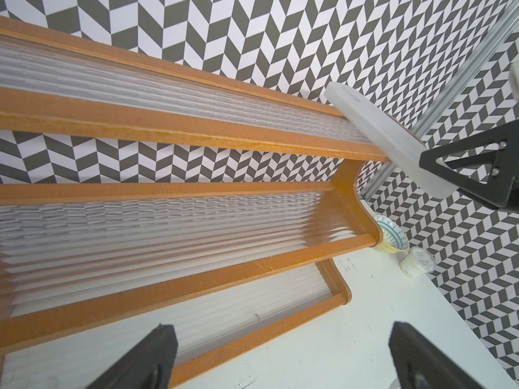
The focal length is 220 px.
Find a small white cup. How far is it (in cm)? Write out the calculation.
Location: (417, 263)
Edge pixels: (409, 277), (427, 251)
Apparent size = √((427 - 409)² + (277 - 251)²) = 32 px
True size ≈ 8.2 cm
Distance from the camera = focal length · true size / apparent size = 220 · 8.2 / 32 = 56.4 cm
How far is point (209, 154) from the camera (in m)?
0.417
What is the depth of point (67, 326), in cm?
16.1
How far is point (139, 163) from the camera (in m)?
0.361
